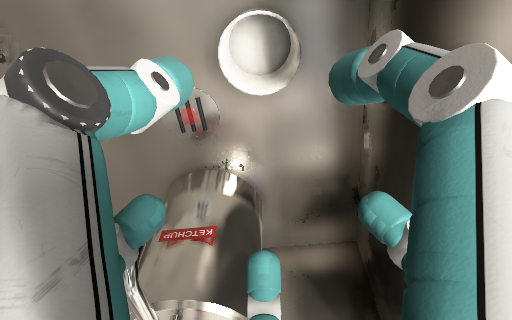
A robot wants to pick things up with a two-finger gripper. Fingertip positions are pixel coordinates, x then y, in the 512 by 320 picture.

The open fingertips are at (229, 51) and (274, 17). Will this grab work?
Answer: No

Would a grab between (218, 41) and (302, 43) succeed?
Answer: Yes

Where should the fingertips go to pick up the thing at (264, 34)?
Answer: [[218, 44], [302, 43]]

